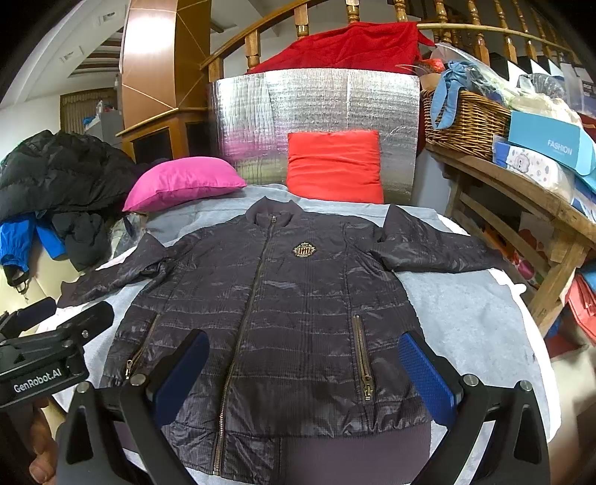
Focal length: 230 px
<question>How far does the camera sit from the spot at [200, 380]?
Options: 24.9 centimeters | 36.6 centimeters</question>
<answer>24.9 centimeters</answer>
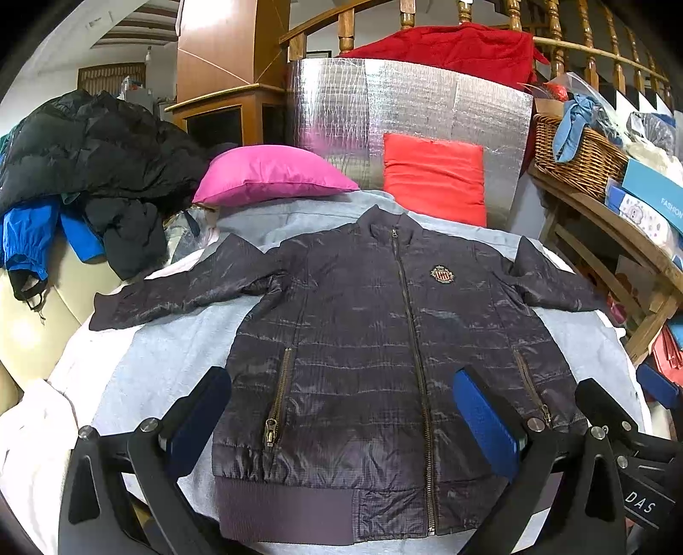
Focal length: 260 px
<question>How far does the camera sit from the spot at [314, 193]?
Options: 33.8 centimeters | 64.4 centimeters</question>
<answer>64.4 centimeters</answer>
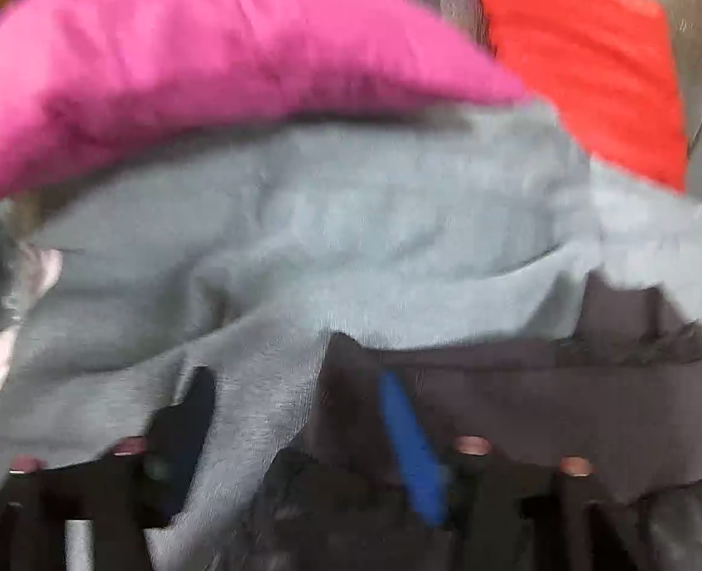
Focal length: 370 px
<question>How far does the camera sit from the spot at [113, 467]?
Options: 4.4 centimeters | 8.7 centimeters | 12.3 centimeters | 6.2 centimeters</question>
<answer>6.2 centimeters</answer>
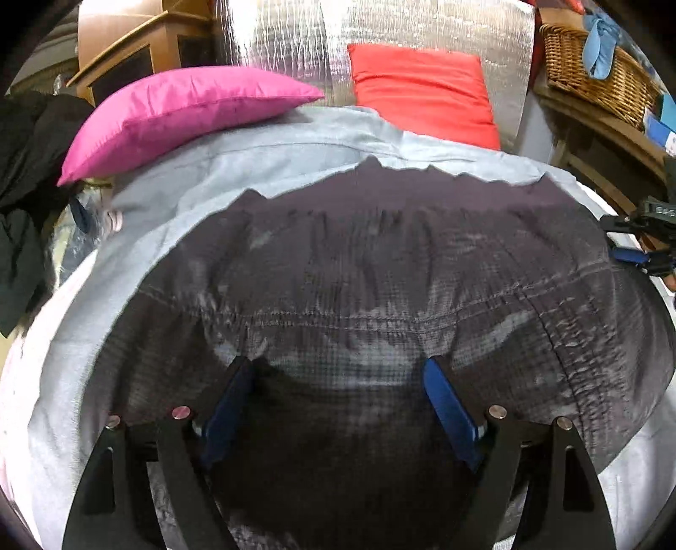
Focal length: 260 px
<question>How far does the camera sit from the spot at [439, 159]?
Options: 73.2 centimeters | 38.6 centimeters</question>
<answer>38.6 centimeters</answer>
